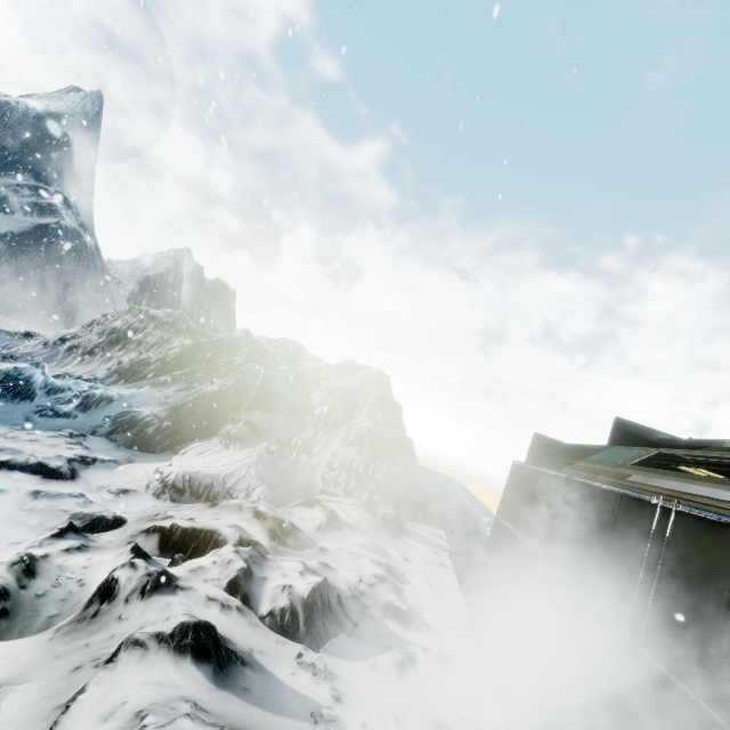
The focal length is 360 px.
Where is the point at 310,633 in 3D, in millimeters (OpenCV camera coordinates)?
(-645, 3200, 4348)

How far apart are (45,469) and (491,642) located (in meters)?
8.88

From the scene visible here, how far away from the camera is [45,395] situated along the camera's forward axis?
1064 centimetres

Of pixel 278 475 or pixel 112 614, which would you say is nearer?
pixel 112 614

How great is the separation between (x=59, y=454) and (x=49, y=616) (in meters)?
5.61

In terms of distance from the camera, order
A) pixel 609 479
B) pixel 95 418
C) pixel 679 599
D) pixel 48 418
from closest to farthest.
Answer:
pixel 679 599
pixel 609 479
pixel 48 418
pixel 95 418

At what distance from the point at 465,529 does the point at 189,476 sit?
33.8ft

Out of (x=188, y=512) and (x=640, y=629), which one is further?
(x=188, y=512)

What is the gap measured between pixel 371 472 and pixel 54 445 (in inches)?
344

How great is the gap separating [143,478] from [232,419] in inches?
157

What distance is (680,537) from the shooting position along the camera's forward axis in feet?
11.7

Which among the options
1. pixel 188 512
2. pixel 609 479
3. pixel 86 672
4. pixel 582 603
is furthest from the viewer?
pixel 188 512

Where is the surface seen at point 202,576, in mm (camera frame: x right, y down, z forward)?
(-2086, 2715, 4684)

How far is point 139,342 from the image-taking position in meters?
18.8

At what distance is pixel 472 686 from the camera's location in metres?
4.45

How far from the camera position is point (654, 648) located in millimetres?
3428

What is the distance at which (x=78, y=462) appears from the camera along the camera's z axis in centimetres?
846

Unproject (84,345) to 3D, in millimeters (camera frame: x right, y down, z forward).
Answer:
(-13821, -985, 18016)

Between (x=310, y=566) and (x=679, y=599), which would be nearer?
(x=679, y=599)

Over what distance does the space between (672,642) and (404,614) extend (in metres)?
3.32

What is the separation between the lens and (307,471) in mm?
12148

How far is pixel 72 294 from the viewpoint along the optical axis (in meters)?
35.4

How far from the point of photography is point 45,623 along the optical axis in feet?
12.7
